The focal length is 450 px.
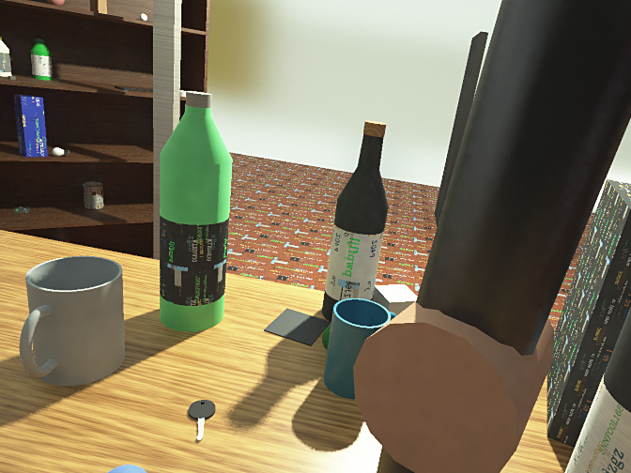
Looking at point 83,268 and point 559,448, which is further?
point 83,268

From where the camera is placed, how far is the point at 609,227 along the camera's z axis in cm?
47.4

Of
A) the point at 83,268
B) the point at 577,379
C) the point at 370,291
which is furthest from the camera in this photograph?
the point at 370,291

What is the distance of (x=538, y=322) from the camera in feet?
0.773

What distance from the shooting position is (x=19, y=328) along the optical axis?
1.961ft

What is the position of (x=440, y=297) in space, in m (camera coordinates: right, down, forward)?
(0.069, 0.034, 0.245)

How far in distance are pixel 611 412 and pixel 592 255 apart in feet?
0.835

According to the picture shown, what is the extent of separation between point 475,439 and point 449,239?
0.105 metres

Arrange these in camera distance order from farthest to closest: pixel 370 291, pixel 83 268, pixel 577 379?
pixel 370 291, pixel 83 268, pixel 577 379

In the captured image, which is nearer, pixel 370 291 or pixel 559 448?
pixel 559 448

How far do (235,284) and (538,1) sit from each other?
0.655m

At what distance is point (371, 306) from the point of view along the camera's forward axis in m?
0.558

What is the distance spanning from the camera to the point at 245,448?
450 mm

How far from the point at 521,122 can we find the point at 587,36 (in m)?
0.041

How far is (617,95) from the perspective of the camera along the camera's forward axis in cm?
18.7

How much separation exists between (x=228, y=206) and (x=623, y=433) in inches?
19.10

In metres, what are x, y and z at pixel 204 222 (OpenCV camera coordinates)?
(-0.139, -0.017, 0.580)

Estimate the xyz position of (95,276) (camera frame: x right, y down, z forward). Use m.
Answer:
(-0.263, 0.048, 0.559)

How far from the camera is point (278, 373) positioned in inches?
22.20

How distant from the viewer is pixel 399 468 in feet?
0.940

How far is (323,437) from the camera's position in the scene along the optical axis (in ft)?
1.546

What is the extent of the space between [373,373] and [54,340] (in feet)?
1.247
